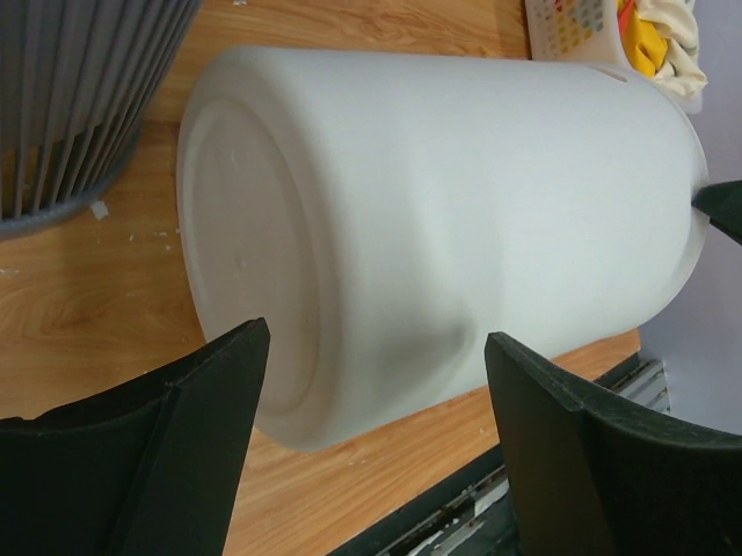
With respect to the gripper, is the large slatted container at pixel (84, 63) located on the left or on the right?
Answer:
left
Along the approach axis only, how far from the fingertips to the large slatted container at pixel (84, 63)? (in meters) Digits only.
Answer:
0.020
